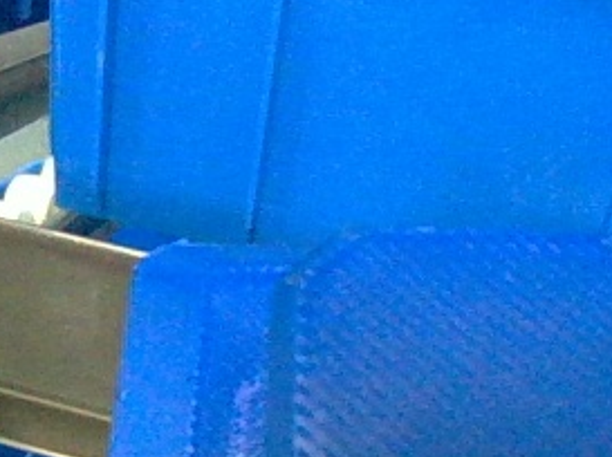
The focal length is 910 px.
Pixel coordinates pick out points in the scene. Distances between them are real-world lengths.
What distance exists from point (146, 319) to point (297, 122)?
0.28 m

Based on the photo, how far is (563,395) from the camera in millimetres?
65

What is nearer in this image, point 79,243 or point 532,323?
point 532,323

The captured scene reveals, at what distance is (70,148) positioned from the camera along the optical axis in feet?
1.23

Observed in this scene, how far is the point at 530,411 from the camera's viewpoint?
2.56 inches

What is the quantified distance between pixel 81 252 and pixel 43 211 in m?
0.10

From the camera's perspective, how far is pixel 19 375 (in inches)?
13.65

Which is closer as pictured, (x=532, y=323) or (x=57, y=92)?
(x=532, y=323)

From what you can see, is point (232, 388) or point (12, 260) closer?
point (232, 388)

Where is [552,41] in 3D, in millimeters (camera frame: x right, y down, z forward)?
(83, -62, 312)

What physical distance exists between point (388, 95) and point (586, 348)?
271 mm

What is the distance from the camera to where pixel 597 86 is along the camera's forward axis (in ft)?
1.03

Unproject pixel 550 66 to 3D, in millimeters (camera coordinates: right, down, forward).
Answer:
(83, -55, 316)

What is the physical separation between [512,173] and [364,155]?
2.15 inches

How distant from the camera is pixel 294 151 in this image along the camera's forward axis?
349 millimetres

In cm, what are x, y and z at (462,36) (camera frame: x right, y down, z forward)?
(5.4, -6.5, 31.8)

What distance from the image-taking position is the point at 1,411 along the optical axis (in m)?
0.35

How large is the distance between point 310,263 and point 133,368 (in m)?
0.02

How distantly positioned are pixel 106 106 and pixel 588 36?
0.18 meters

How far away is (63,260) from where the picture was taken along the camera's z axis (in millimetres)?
320

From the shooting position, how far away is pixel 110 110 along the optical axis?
36.4 cm
